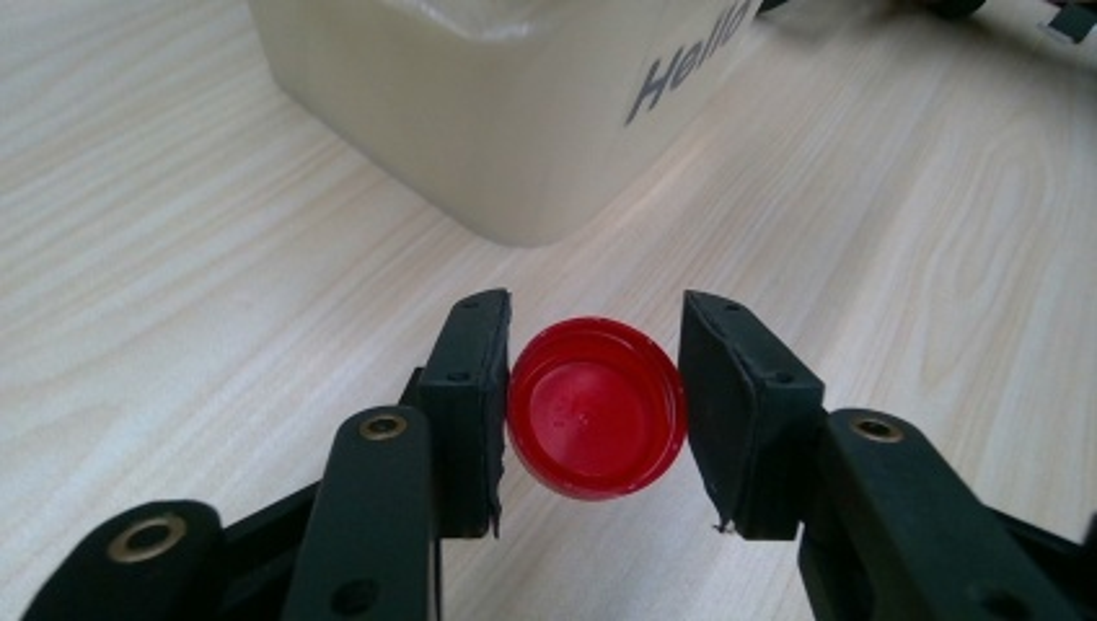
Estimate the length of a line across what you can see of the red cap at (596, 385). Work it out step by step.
True span ≈ 3.1 cm
Edge pixels: (596, 319), (596, 498)
Span in the image = 498 - 319 = 179 px
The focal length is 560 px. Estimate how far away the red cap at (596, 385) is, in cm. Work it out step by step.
Depth = focal length × true span / span in the image = 560 × 3.1 / 179 = 9.7 cm
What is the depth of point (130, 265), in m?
0.161
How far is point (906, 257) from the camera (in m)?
0.215
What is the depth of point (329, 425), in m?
0.147
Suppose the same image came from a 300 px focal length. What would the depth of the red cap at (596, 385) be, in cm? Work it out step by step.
Depth = focal length × true span / span in the image = 300 × 3.1 / 179 = 5.2 cm
